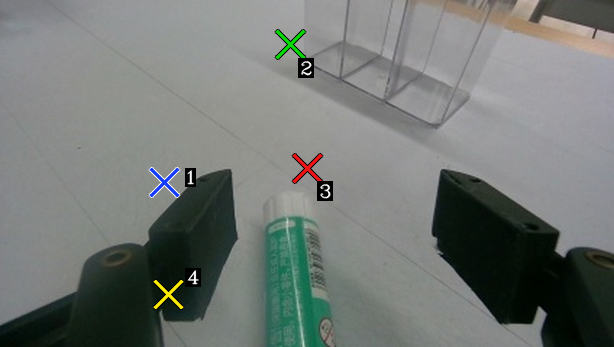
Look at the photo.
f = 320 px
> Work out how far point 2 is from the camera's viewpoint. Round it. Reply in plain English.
It's 29 cm away.
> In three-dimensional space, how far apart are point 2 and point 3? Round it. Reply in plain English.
The distance is about 16 cm.
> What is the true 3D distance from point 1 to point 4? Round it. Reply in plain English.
roughly 12 cm
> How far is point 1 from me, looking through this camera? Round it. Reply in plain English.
It's roughly 18 cm from the lens.
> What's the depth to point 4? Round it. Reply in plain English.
I'd estimate 7 cm.
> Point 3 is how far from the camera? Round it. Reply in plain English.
It's about 19 cm away.
